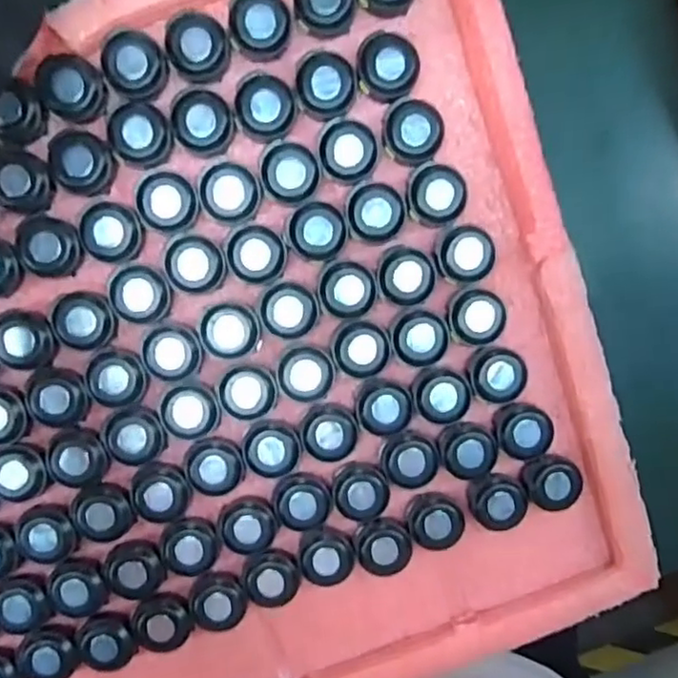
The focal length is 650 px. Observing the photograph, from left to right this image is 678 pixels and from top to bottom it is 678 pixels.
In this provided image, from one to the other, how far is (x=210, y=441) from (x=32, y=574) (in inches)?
4.45

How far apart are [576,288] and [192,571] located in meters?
0.242

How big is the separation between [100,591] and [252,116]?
0.247m

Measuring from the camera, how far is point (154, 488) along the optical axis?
0.326 meters

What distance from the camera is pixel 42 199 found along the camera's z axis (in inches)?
12.83

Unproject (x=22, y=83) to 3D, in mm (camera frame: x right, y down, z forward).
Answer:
(-145, -116, 312)

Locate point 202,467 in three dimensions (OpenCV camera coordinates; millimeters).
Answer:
(-68, 65, 324)

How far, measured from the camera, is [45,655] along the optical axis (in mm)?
324

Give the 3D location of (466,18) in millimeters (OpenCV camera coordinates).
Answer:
(61, -151, 326)

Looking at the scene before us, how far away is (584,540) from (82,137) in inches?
12.92

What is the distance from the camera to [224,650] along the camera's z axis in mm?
340

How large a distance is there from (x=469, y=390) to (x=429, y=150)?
0.389 ft

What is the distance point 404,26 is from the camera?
332mm

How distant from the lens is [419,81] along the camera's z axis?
334 mm

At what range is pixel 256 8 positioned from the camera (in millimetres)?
318

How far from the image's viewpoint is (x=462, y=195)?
1.067 feet

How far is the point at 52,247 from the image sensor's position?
1.037ft

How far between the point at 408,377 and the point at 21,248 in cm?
19.9
